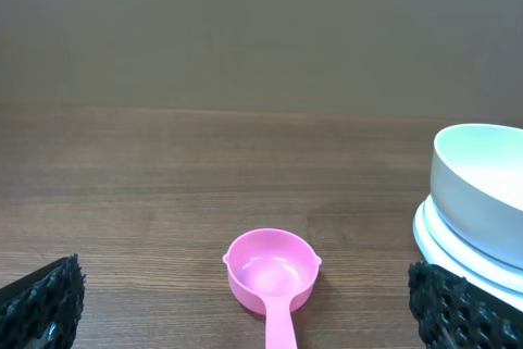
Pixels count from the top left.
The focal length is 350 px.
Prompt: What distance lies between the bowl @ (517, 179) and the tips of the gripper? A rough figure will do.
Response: Around 37cm.

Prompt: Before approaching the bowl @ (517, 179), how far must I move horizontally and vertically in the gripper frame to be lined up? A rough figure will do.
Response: 27cm right / 11cm down.

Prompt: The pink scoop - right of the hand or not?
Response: Yes.

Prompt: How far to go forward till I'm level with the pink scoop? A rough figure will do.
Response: Around 17cm.

